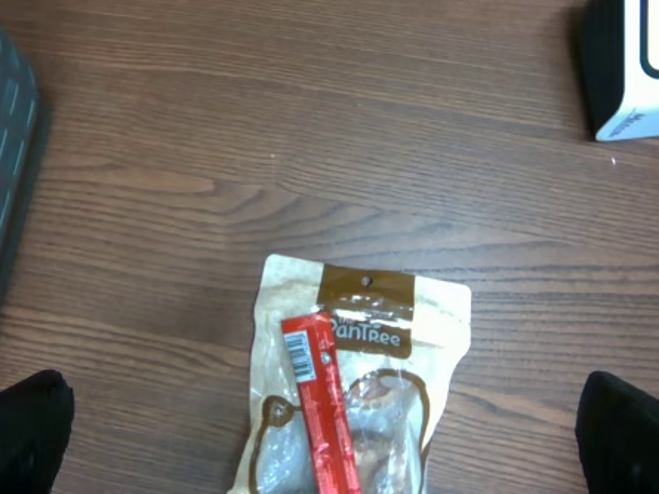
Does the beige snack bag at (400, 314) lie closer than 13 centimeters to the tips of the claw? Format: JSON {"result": false}
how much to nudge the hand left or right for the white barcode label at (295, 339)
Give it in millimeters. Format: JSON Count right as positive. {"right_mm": -15}
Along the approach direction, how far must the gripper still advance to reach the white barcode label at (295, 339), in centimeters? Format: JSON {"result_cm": 19.0}
